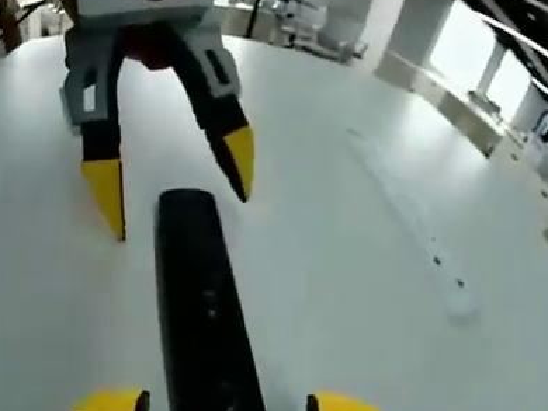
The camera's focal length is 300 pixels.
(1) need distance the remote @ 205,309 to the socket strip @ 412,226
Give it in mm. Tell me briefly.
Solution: roughly 220 mm
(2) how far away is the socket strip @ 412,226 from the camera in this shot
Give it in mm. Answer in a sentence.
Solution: The camera is 270 mm from the socket strip @ 412,226.
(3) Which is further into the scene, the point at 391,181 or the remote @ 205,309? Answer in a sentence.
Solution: The point at 391,181 is the more distant one.
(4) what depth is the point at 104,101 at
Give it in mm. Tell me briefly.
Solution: Somewhere near 133 mm.
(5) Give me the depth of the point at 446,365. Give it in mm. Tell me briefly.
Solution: 167 mm, roughly.
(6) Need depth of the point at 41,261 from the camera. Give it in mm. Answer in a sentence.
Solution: I'd say 132 mm.
